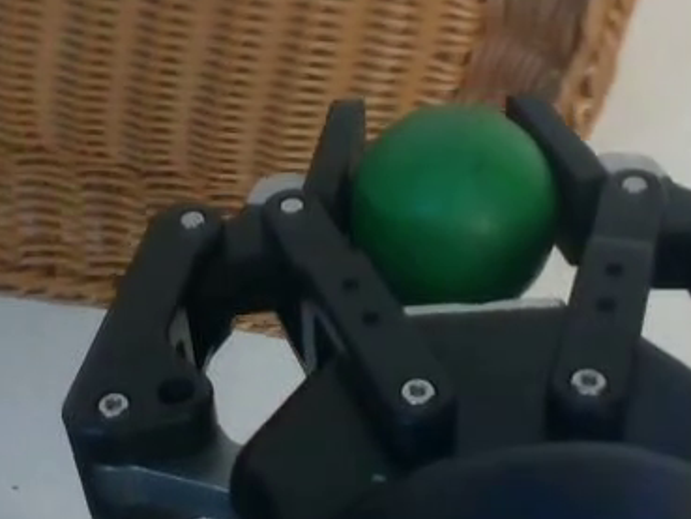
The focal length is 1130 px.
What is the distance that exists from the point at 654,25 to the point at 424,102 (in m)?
0.09

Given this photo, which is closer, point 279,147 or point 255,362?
point 279,147

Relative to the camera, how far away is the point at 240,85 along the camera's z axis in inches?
16.63

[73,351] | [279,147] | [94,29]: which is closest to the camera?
[94,29]

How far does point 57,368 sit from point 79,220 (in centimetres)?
13.0

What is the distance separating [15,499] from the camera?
0.60m

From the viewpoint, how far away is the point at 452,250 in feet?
0.61

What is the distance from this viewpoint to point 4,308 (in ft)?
1.67

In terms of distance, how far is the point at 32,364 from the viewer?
21.07 inches

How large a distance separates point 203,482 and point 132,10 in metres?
0.28

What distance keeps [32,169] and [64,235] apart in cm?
3.1

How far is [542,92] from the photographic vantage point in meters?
0.39

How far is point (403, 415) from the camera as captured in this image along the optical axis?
13.2 cm

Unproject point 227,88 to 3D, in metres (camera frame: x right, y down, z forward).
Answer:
(-0.044, -0.063, 0.423)

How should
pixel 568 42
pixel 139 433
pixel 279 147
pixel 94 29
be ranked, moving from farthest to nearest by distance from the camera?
pixel 279 147 → pixel 94 29 → pixel 568 42 → pixel 139 433

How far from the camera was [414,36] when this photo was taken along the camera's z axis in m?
0.41

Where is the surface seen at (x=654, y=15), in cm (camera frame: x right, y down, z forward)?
(11.2, -8.8, 42.3)

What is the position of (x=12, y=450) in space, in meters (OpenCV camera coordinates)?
(-0.171, 0.098, 0.576)

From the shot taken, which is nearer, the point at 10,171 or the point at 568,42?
the point at 568,42

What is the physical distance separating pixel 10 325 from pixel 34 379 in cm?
3.8

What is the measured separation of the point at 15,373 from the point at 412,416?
1.445ft

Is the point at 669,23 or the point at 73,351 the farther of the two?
the point at 73,351

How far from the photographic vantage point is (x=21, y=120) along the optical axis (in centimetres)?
43.1
